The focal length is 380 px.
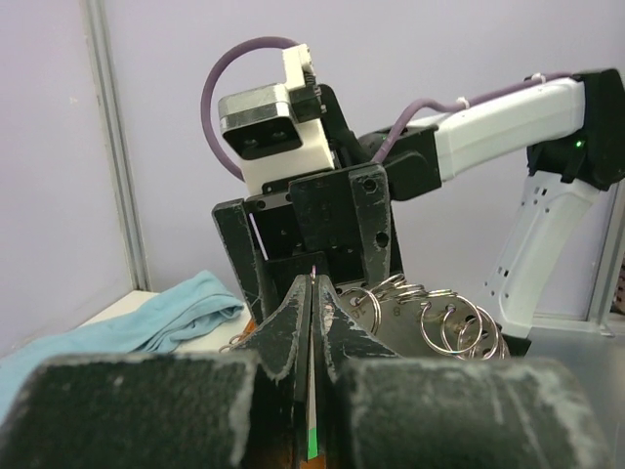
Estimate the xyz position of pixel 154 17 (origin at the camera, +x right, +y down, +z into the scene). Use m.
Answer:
(-0.333, -0.441, 0.767)

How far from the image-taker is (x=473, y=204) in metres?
0.745

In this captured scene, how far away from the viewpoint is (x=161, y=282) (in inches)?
38.05

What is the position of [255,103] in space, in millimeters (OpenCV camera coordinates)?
(-35, -73, 212)

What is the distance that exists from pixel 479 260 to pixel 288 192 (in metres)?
0.637

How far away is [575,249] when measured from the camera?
721 millimetres

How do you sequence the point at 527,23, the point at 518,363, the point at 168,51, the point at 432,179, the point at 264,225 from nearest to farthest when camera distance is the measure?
the point at 518,363
the point at 264,225
the point at 432,179
the point at 527,23
the point at 168,51

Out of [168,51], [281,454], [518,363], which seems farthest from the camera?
[168,51]

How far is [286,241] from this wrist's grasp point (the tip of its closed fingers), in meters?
0.119

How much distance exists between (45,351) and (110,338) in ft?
0.309

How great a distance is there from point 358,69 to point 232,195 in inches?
14.65

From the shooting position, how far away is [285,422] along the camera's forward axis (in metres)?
0.053

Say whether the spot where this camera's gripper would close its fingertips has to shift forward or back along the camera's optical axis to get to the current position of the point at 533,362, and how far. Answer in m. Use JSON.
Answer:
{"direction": "back", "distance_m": 0.115}

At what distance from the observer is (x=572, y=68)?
63.6 cm

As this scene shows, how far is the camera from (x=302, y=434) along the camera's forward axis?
63 millimetres

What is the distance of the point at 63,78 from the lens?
74.0 centimetres

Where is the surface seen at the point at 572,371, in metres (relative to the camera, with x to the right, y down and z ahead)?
(0.410, 0.223, 0.608)

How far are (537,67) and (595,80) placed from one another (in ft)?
1.095

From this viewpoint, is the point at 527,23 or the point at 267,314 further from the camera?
the point at 527,23

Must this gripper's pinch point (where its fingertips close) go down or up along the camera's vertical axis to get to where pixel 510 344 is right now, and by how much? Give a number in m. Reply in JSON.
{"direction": "down", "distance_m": 0.113}

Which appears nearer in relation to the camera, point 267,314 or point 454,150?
point 267,314

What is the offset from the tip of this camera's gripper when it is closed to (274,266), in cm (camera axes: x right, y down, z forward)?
(-2.7, 0.3, 11.3)

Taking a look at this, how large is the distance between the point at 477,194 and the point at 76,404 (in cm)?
78.4

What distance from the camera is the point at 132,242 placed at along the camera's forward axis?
0.926 m

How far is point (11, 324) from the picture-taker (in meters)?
0.660

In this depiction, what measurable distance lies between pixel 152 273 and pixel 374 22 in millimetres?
763
